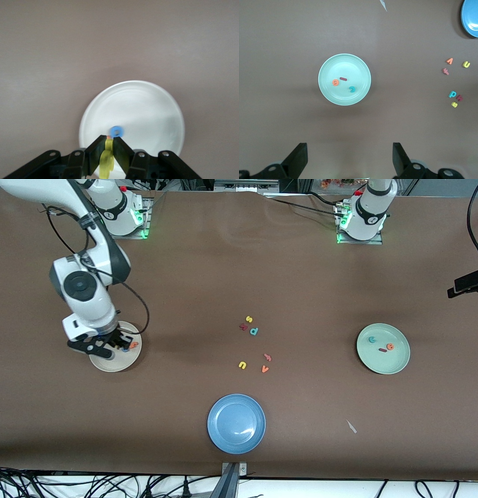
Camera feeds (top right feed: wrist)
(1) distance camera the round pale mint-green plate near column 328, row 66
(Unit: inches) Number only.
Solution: 21.2
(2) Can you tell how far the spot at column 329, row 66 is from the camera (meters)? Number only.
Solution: 0.540
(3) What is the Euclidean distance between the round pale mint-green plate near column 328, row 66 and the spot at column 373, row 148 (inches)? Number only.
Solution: 16.2
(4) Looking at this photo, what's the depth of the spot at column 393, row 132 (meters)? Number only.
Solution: 0.651
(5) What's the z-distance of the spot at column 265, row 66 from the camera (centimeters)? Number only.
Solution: 52.1
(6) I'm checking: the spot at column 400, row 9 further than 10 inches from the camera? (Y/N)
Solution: Y.
